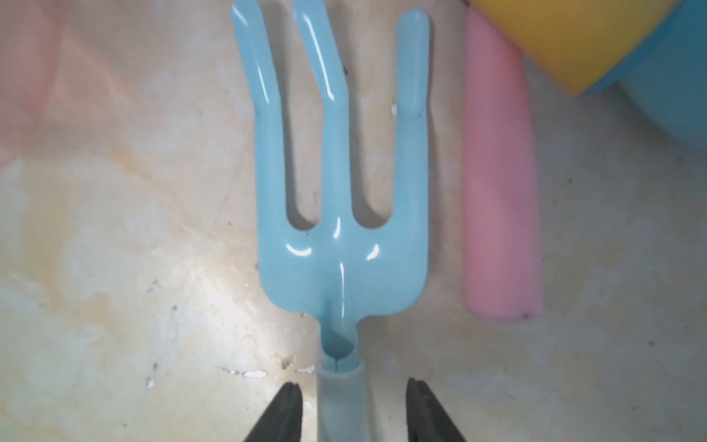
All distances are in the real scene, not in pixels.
The spot at column 606, row 261 lies at a distance from the spot at column 267, row 122 of about 14.4 centimetres.
distance from the spot at column 578, row 383 to the spot at column 476, row 7 is roughly 14.3 centimetres
The depth of the spot at column 586, row 140 is 10.8 centimetres.
The camera is separated from the spot at column 521, row 372 by 11.2 centimetres.
From the lens, the spot at column 578, row 383 is about 11.2 centimetres away.
Seen from the camera, the spot at column 267, row 122 lies at a depth of 10.3 centimetres.
The z-distance from the camera to the spot at column 420, row 293 is 10.5 centimetres.
